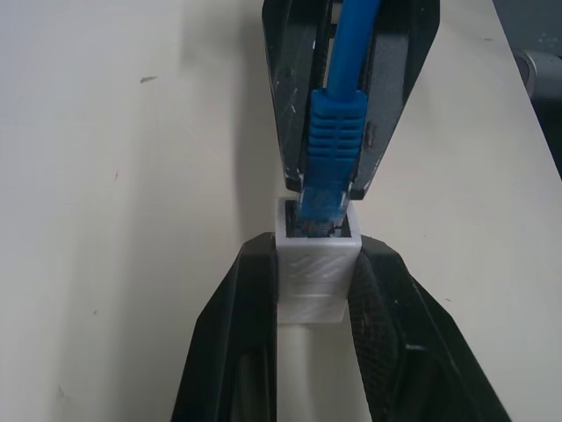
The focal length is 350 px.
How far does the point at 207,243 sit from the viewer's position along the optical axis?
12.0cm

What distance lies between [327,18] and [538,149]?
0.121 metres

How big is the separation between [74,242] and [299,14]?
10.1cm

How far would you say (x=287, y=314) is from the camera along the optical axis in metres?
0.098

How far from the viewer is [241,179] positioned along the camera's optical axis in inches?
5.17

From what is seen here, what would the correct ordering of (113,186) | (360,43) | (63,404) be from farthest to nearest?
(113,186), (63,404), (360,43)

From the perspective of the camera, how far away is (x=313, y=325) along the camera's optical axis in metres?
0.105

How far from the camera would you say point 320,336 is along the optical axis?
0.341 feet

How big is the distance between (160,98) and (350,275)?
10.9 cm

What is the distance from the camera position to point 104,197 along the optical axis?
125 mm

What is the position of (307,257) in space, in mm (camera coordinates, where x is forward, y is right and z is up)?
(84, 7, -11)

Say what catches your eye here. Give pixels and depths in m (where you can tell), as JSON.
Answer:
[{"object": "thin light-blue cable", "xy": [333, 133]}, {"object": "tiny white boxy plastic coupler", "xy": [314, 265], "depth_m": 0.086}]

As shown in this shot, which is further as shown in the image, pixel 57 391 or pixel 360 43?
pixel 57 391

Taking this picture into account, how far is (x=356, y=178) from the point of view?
0.249 ft

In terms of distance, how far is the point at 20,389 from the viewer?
100mm

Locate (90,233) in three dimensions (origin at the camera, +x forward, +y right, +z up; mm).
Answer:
(119, -66, -7)

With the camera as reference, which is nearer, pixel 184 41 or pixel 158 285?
pixel 158 285

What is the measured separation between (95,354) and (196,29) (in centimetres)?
14.2
